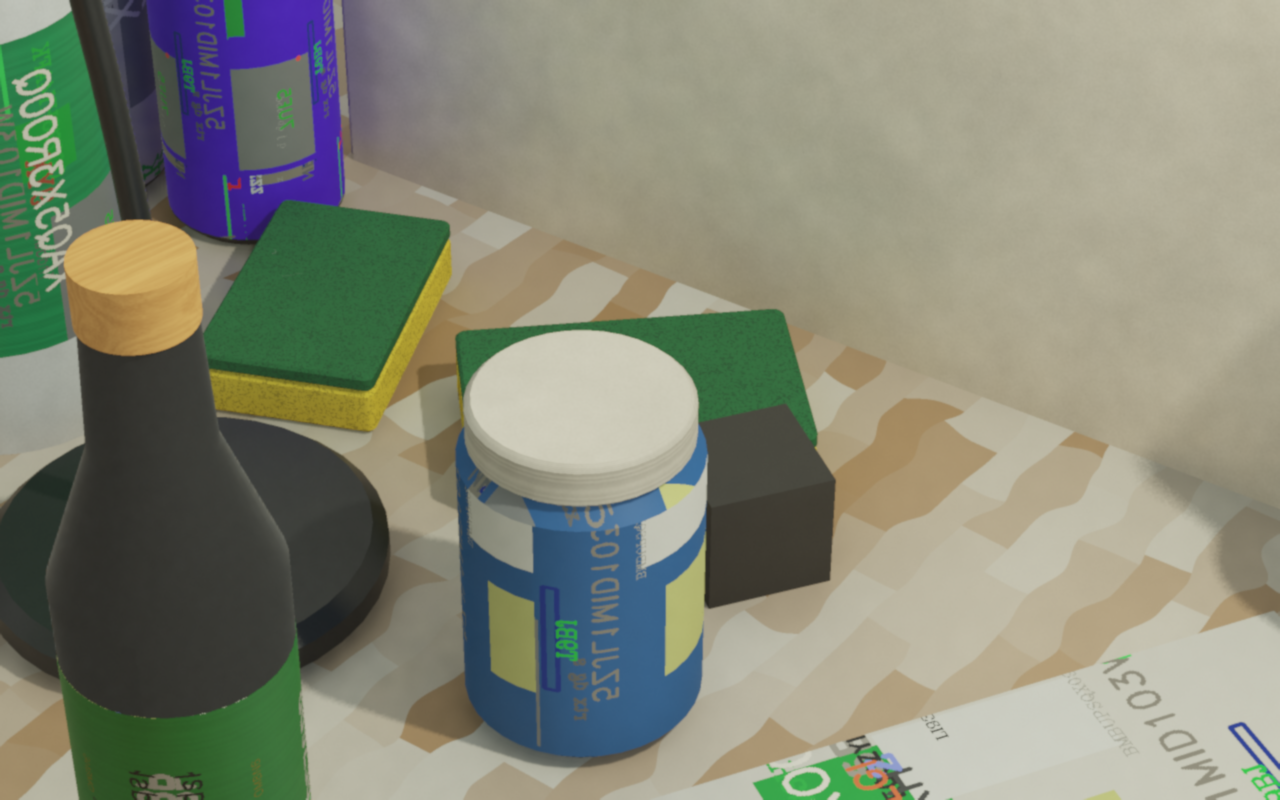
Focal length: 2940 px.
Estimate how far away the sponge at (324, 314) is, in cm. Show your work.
True size ≈ 7.0 cm
Edge pixels: (223, 299), (424, 329)
Size in the image = √((424 - 223)² + (329 - 299)²) = 203 px
Distance from the camera = focal length × true size / size in the image = 2940 × 7.0 / 203 = 101.4 cm
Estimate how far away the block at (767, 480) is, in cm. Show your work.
True size ≈ 5.9 cm
Edge pixels: (765, 408), (771, 594)
Size in the image = √((771 - 765)² + (594 - 408)²) = 186 px
Distance from the camera = focal length × true size / size in the image = 2940 × 5.9 / 186 = 93.3 cm
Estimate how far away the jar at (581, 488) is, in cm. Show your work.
True size ≈ 12.5 cm
Edge pixels: (581, 330), (581, 756)
Size in the image = 756 - 330 = 426 px
Distance from the camera = focal length × true size / size in the image = 2940 × 12.5 / 426 = 86.3 cm
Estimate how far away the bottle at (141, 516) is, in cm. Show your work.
True size ≈ 4.9 cm
Edge pixels: (60, 525), (264, 505)
Size in the image = √((264 - 60)² + (525 - 505)²) = 205 px
Distance from the camera = focal length × true size / size in the image = 2940 × 4.9 / 205 = 70.3 cm
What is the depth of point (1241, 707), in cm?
89.0
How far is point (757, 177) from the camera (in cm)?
101.9
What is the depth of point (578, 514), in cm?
81.2
